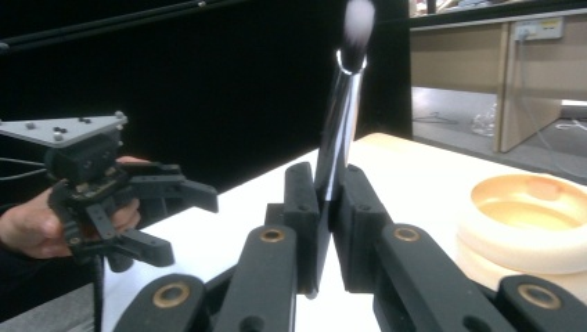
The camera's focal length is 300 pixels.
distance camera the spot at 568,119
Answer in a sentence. The distance from the camera to the spot at 568,119 is 73.1 inches.
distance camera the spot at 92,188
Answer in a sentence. The distance from the camera to the spot at 92,188 is 10.3 inches.
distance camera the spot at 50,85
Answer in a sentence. The distance from the camera to the spot at 50,85 is 39.3 inches.
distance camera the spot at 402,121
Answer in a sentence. The distance from the camera to the spot at 402,121 is 58.9 inches.
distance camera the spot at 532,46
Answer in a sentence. The distance from the camera to the spot at 532,46 is 54.7 inches.
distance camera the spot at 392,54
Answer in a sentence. The distance from the camera to the spot at 392,54 is 53.5 inches.
